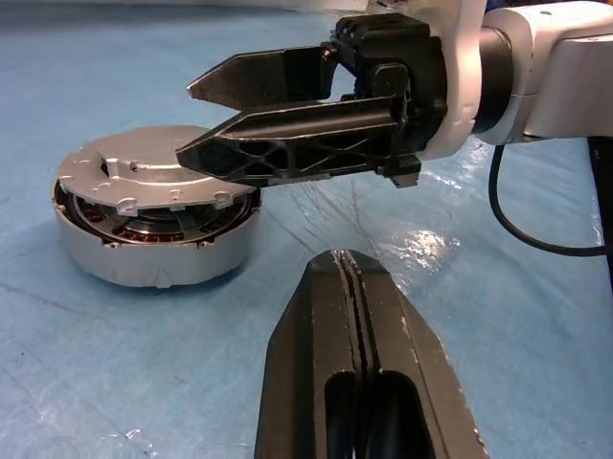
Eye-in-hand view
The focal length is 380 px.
how far pixel (93, 400) from pixel (111, 390)
Measure in millimeters. No need to be exact. Format: JSON
=> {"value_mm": 6}
how far pixel (167, 218) from pixel (562, 338)
Measure in millimeters. No need to be exact. Format: JSON
=> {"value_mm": 213}
how far pixel (183, 400) from pixel (255, 299)
Measure in millimeters. No need to be exact. Format: JSON
=> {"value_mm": 57}
How much farther from the viewer is pixel (562, 338) than pixel (111, 390) (millimeters)? No need to be exact. Format: JSON
=> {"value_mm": 65}
Depth to pixel (267, 386), please. Measure in millimeters. No need to be exact. Format: JSON
=> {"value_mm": 61}
